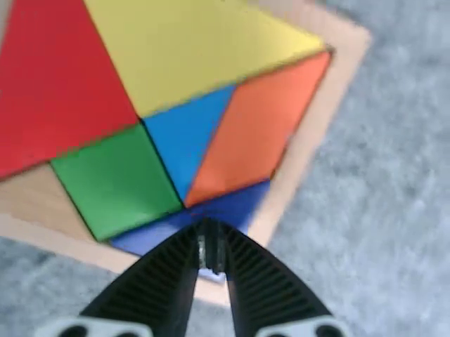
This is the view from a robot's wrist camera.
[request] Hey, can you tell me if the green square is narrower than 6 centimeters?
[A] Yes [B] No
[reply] A
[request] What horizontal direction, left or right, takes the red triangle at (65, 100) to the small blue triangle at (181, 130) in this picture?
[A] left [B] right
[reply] B
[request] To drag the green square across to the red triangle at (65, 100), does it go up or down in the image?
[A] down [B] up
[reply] B
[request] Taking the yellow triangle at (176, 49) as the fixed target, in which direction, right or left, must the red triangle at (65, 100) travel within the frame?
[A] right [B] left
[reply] A
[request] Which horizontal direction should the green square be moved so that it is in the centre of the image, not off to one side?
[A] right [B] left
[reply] A
